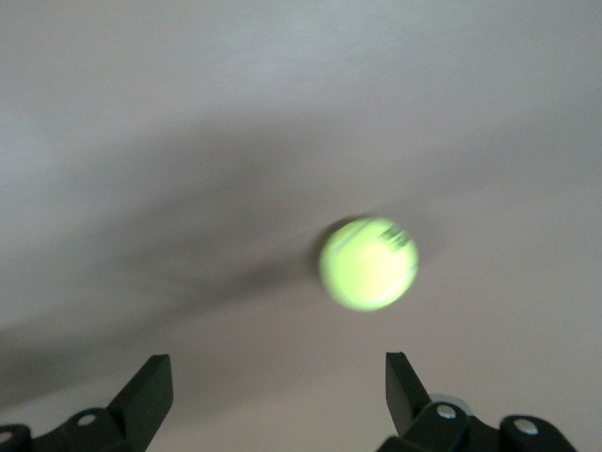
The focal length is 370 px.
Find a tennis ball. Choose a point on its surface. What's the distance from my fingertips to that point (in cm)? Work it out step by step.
Where the fingertips would meet: at (279, 360), depth ≈ 16.4 cm
Tennis ball: at (369, 259), depth ≈ 26.0 cm
Forward = object depth - fingertip depth = 26.0 - 16.4 = 9.6 cm
Right of the fingertips ≈ 5.8 cm
Down from the fingertips ≈ -3.7 cm
Total distance = √(forward² + right² + down²) = √(9.6² + 5.8² + (-3.7)²) = 11.8 cm
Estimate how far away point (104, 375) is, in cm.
33.7
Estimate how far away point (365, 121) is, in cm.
27.7
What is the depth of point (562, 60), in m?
0.27
